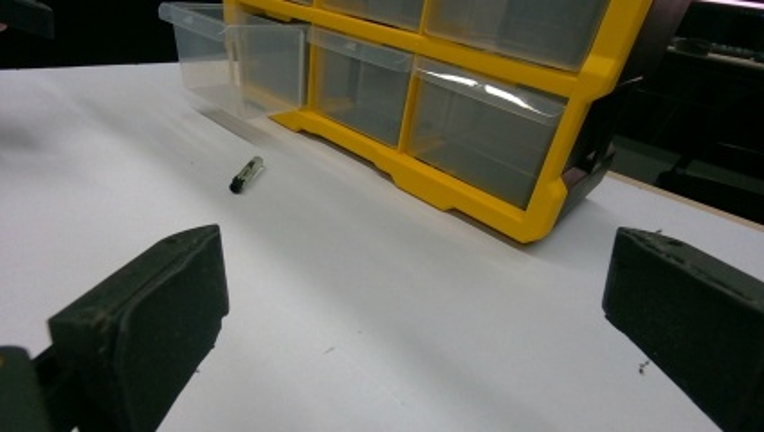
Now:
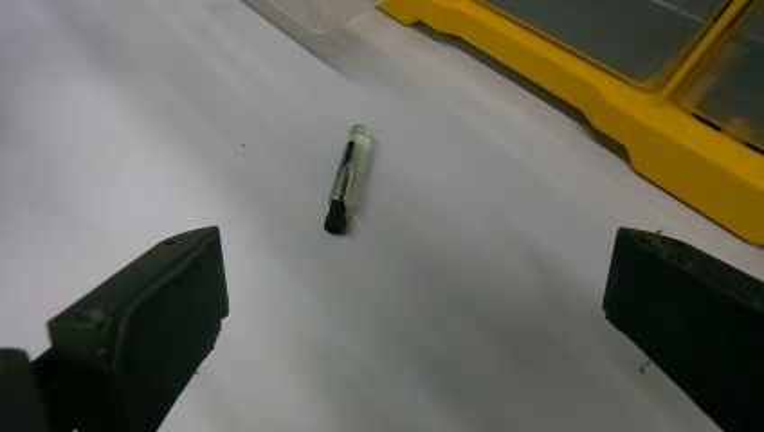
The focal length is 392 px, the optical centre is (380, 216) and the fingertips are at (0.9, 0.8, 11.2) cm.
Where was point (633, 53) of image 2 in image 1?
[385, 134]
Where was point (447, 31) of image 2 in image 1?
[314, 132]
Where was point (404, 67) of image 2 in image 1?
[289, 145]
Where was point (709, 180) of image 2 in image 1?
[422, 182]
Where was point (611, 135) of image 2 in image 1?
[384, 170]
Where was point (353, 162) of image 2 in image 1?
[252, 168]
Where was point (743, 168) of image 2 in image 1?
[437, 176]
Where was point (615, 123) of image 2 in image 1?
[385, 163]
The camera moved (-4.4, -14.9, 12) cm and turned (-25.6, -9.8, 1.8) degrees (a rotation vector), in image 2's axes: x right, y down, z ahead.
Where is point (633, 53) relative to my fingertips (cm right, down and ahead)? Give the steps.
Match in image 1: (385, 134)
Lens distortion: small
Corrected for the turn = (385, 134) rotated by (25.6, 9.8, -1.8) degrees = (457, -90)
Disparity in x = 457 - 633 = -176 px
Pixels from centre = 457 - 380 = 77 px
Depth = (focal length * move right - pixels from centre * move ahead) / disparity = (392 * (-4.4) - 77 * 12) / (-176) = (-1724.8 - 924) / (-176) = -2648.8 / (-176) = 15.1 cm
Right of the camera = (x - centre x) * depth / focal length = (633 - 380) * 15.1 / 392 = 9.7 cm
Down from the camera = (y - centre y) * depth / focal length = (53 - 216) * 15.1 / 392 = -6.3 cm
Offset = (right, down, depth) - fingertips = (9.7, -6.3, 15.1) - (0.9, 0.8, 11.2) = (8.8, -7.1, 3.9) cm
Between the fingers? no
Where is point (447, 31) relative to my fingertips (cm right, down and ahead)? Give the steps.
Match in image 1: (314, 132)
Lens distortion: small
Corrected for the turn = (314, 132) rotated by (25.6, 9.8, -1.8) degrees = (369, -82)
Disparity in y = -82 - 31 = -113 px
Pixels from centre = -82 - 216 = -298 px
Depth = (focal length * move down - pixels from centre * move ahead) / disparity = (392 * (-14.9) - (-298) * 12) / (-113) = (-5840.8 - (-3576)) / (-113) = -2264.8 / (-113) = 20.0 cm
Right of the camera = (x - centre x) * depth / focal length = (447 - 380) * 20.0 / 392 = 3.4 cm
Down from the camera = (y - centre y) * depth / focal length = (31 - 216) * 20.0 / 392 = -9.4 cm
Offset = (right, down, depth) - fingertips = (3.4, -9.4, 20.0) - (0.9, 0.8, 11.2) = (2.5, -10.2, 8.8) cm
Between the fingers? no
